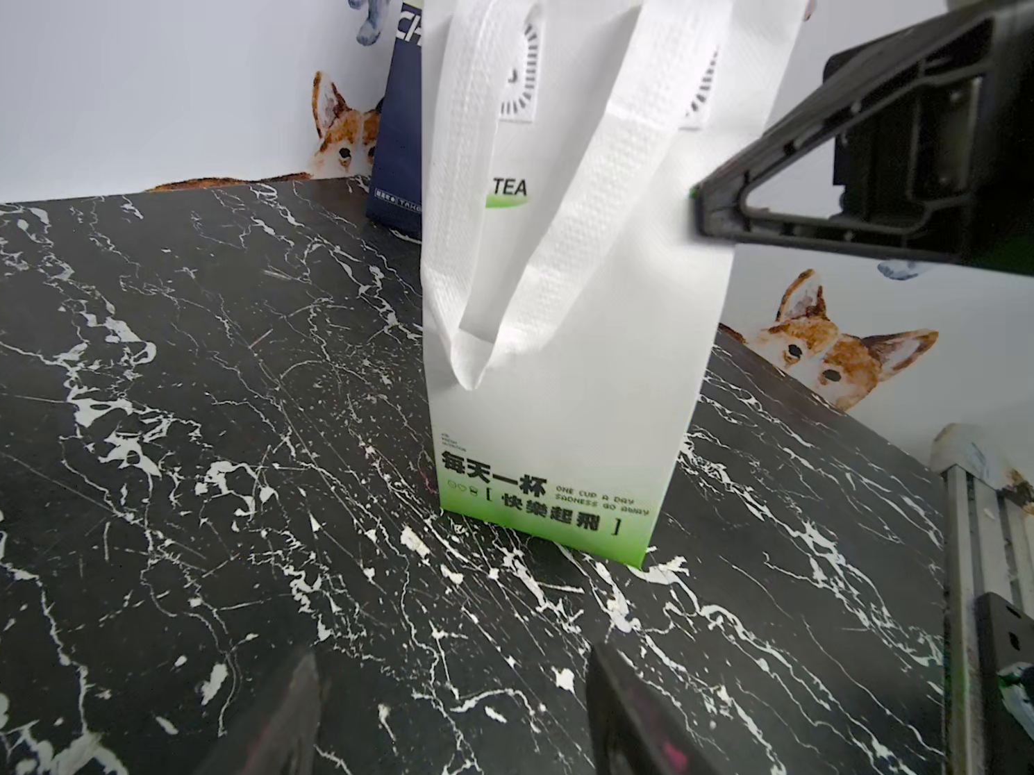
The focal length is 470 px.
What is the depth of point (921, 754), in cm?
27.0
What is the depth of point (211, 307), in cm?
35.1
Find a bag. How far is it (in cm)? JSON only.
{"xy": [570, 403], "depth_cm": 20.6}
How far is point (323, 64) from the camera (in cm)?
51.3
